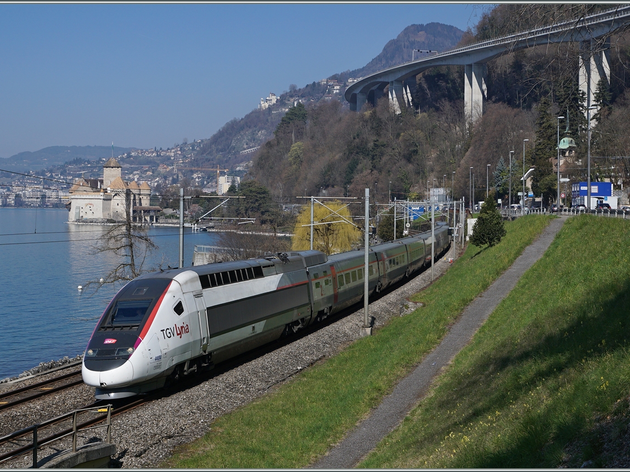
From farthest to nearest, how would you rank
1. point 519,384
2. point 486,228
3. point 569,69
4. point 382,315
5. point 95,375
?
point 486,228, point 382,315, point 95,375, point 519,384, point 569,69

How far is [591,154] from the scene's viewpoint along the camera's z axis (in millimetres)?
65054

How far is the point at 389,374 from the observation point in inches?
721

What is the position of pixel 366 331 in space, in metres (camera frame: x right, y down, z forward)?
(2.32, 4.28, 27.41)

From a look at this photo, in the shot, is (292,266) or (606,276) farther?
(292,266)

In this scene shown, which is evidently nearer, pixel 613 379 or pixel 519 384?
pixel 613 379

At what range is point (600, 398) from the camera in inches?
377

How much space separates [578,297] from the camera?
57.4 feet

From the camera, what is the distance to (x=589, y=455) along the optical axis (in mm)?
8280

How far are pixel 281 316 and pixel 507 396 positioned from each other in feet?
40.7

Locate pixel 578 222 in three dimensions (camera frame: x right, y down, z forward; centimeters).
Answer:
(1492, -77, 3465)

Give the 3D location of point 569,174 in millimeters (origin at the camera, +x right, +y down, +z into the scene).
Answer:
(28905, -7029, 69428)

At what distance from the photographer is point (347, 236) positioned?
213 ft

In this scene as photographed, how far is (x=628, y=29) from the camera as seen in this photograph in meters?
9.27

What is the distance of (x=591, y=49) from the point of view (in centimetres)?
924

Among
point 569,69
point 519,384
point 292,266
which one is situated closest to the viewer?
point 569,69

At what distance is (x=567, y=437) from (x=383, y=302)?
25.7 meters

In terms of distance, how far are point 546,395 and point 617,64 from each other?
599cm

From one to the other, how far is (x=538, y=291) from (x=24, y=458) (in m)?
17.7

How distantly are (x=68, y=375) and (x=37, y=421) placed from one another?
14.5ft

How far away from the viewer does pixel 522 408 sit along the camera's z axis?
11014mm

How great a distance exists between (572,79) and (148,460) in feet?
36.7

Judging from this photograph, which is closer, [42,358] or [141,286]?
[141,286]
